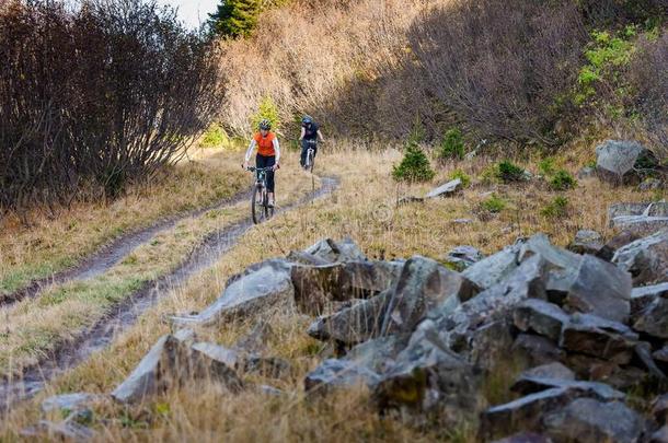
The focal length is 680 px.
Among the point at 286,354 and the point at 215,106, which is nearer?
the point at 286,354

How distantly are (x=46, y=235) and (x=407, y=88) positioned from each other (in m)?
17.2

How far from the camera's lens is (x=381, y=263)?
632 cm

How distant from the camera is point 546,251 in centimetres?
528

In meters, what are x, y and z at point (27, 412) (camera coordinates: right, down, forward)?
(-2.09, 1.31, 4.66)

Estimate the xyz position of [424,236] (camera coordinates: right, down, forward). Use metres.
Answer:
(1.32, 0.22, 9.98)

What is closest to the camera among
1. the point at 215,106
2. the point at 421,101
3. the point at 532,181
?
the point at 532,181

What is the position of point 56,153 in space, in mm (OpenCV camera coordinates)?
(-5816, -1422, 14273)

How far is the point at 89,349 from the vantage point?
695cm

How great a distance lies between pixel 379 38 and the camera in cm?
3153

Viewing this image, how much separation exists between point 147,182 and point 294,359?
13.0m

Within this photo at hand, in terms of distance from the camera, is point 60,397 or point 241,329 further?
point 241,329

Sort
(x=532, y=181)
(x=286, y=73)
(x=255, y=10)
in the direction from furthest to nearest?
(x=255, y=10)
(x=286, y=73)
(x=532, y=181)

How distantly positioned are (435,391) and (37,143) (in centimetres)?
1187

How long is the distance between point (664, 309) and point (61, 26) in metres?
12.8

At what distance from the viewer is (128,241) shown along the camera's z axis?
1305 centimetres

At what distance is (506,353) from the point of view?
13.9ft

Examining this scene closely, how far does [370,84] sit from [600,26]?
42.0ft

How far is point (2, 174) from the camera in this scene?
12961 millimetres

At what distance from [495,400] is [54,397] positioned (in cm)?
295

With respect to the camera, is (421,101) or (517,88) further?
(421,101)

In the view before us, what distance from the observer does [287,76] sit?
3488 centimetres

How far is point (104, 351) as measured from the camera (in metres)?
6.36
